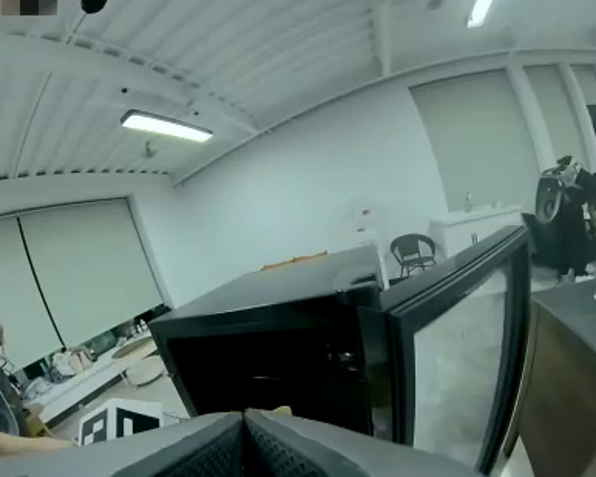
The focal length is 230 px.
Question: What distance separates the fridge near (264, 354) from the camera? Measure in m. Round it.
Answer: 0.4

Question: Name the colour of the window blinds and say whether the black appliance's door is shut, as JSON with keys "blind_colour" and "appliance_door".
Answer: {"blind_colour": "pale grey-green", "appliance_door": "not shut; it is open"}

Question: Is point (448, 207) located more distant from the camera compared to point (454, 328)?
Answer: yes

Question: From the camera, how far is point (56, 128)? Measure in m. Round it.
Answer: 1.6

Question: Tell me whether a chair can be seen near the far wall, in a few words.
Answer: Yes, there is one.

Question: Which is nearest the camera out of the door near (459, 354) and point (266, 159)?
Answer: door near (459, 354)

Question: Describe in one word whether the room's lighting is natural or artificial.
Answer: Artificial

